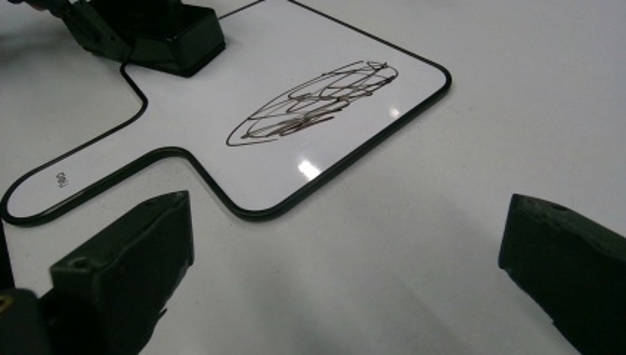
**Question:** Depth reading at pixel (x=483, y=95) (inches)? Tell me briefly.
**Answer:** Looks like 7.7 inches.

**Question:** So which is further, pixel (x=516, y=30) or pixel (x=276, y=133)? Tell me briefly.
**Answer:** My answer is pixel (x=516, y=30).

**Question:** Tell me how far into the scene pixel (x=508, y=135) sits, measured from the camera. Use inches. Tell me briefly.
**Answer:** Around 6.8 inches.

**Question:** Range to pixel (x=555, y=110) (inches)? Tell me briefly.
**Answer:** It's about 7.2 inches away.

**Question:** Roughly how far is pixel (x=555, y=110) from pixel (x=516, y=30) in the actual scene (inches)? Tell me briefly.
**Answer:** They're about 3.5 inches apart.

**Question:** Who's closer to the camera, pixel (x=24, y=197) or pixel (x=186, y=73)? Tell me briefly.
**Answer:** Pixel (x=24, y=197) sits closer.

